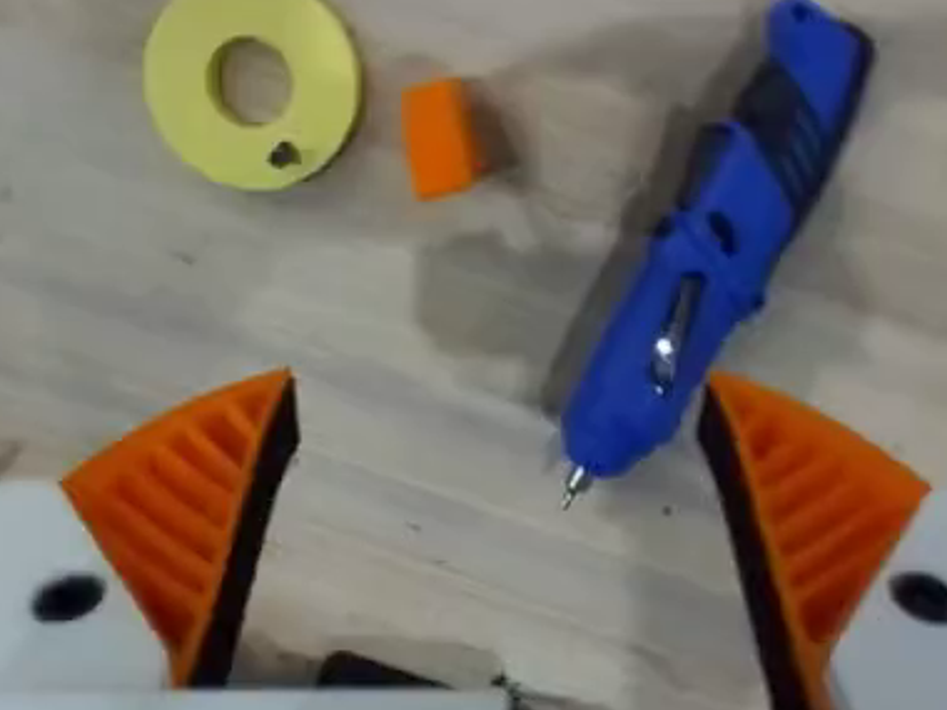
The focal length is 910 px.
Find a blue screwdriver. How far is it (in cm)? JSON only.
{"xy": [763, 163], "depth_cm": 35.1}
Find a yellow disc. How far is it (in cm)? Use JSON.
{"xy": [230, 6], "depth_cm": 36.7}
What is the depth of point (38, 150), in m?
0.405
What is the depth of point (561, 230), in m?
0.400
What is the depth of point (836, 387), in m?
0.412
